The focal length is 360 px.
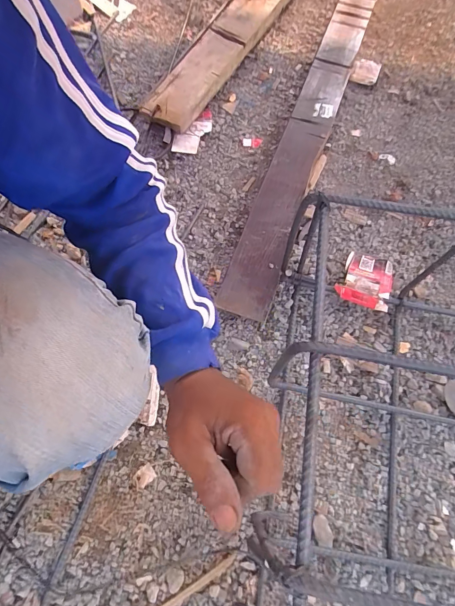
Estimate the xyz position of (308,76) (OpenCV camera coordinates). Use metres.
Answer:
(0.185, -0.523, 0.805)

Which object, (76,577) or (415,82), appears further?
(415,82)

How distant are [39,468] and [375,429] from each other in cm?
50.4

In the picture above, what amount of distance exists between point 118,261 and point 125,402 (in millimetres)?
140

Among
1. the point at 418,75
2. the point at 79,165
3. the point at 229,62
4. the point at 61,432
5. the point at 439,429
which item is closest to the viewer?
the point at 61,432

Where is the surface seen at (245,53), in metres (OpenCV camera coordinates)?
(0.039, -0.569, 0.793)

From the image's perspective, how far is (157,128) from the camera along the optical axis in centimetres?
72.8

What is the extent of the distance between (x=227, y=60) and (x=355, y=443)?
31.98 inches

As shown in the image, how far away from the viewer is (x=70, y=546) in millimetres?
495

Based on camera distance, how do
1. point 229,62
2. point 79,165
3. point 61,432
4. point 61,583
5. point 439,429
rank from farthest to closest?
point 229,62
point 439,429
point 61,583
point 79,165
point 61,432

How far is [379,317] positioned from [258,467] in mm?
458

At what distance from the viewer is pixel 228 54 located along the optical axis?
0.778 metres

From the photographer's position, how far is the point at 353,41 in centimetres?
82.1

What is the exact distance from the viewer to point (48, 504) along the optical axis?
507 mm

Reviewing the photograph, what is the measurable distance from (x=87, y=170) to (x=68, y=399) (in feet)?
0.577

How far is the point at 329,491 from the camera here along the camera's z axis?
525mm

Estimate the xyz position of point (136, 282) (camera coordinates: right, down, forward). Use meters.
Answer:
(-0.080, -0.018, 0.310)

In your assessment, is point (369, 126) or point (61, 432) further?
point (369, 126)

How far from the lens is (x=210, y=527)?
509mm

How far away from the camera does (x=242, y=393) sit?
283 millimetres

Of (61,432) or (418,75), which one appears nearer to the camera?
(61,432)

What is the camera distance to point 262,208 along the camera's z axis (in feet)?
2.171

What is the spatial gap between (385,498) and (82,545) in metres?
0.430
